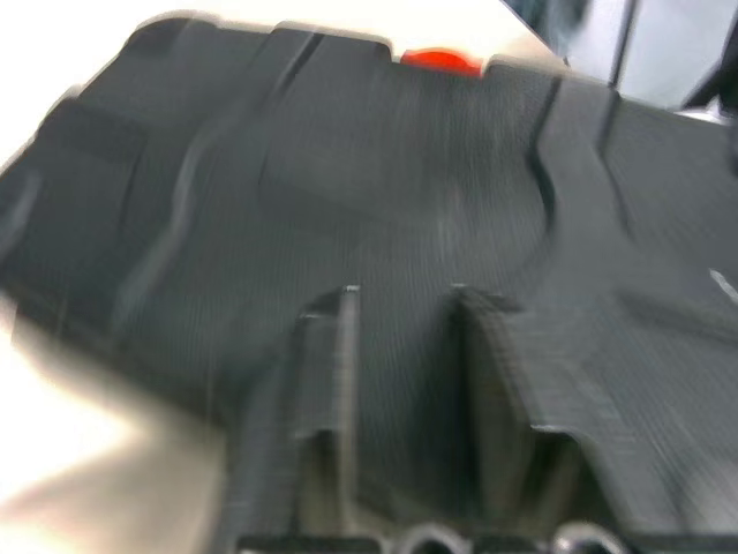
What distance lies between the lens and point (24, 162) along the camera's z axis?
132 millimetres

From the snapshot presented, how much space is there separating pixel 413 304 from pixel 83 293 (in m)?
0.080

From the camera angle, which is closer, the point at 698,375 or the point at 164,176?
the point at 698,375

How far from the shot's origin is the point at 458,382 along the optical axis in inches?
3.55

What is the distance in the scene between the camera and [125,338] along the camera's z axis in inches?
4.07

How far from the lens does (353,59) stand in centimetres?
14.8

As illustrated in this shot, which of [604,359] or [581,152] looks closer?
[604,359]

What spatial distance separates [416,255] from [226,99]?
0.081 m

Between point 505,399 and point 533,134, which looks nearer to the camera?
point 505,399

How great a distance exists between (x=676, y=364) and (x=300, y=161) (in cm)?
10.2

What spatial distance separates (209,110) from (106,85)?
0.128ft

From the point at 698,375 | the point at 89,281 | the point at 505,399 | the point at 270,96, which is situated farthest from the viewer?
the point at 270,96

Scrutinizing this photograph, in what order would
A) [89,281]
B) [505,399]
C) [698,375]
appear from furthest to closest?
1. [89,281]
2. [698,375]
3. [505,399]

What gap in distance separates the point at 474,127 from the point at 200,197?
79 mm

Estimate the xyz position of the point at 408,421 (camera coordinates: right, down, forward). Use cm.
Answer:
(0.8, 2.7, 8.6)

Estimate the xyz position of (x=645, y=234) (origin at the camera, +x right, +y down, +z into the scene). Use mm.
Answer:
(67, -11, 107)

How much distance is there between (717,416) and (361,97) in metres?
0.120

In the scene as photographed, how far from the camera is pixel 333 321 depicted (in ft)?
0.295

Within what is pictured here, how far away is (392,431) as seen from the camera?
8.6 centimetres

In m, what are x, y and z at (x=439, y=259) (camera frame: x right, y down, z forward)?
(0.018, -0.005, 0.107)

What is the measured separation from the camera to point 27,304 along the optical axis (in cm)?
11.3

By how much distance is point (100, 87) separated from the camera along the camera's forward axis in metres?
0.145

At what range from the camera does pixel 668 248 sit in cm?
10.3
